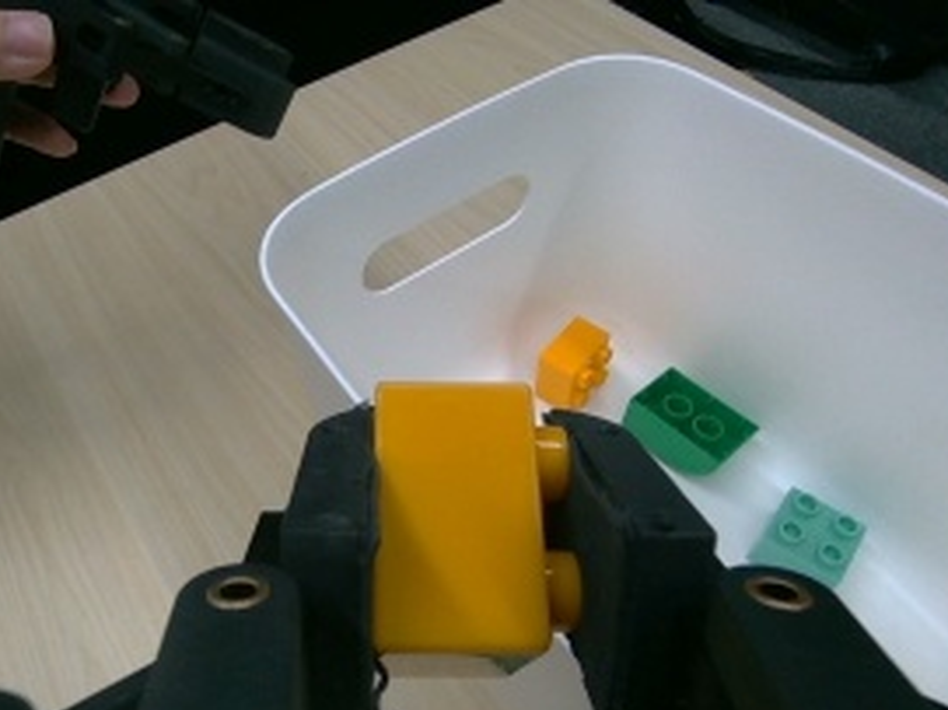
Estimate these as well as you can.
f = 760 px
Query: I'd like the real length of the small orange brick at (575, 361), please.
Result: 4.3 cm
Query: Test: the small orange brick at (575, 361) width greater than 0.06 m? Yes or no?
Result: No
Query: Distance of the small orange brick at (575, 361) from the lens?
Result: 34.4 cm
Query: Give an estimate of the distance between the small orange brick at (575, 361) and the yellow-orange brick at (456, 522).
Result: 26.7 cm
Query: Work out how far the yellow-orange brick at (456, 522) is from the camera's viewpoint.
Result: 9.1 cm
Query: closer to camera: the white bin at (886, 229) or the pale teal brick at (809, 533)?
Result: The white bin
